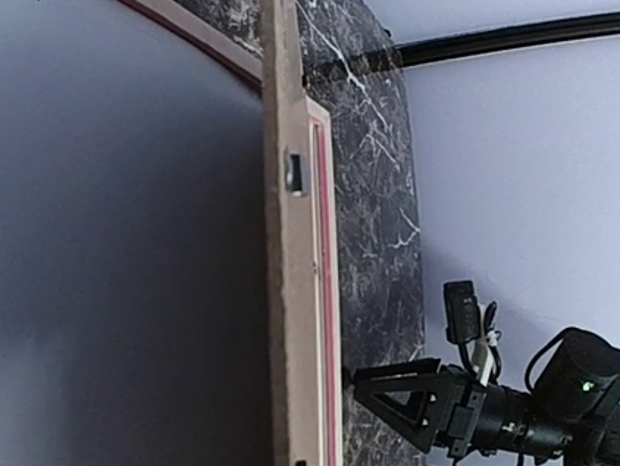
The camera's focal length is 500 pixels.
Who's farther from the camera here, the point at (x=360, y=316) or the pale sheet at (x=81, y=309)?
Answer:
point at (x=360, y=316)
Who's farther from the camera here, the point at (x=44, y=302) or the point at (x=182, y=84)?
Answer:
point at (x=182, y=84)
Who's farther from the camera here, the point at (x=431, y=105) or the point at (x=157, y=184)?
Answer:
point at (x=431, y=105)
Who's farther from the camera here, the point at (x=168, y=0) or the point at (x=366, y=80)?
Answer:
point at (x=366, y=80)
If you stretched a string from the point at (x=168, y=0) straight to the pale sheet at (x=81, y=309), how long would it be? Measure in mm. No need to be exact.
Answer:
170
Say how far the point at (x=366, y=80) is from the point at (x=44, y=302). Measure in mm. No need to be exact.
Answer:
498
